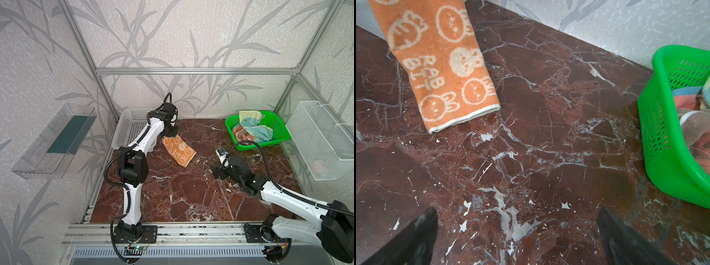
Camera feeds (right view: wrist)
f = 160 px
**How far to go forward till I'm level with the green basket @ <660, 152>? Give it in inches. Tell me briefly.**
4.9 inches or so.

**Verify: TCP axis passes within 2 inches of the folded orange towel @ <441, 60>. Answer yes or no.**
No

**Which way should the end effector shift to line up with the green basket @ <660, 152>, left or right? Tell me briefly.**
I'm going with right.

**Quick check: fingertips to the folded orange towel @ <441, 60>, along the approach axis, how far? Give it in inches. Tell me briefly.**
8.8 inches more.

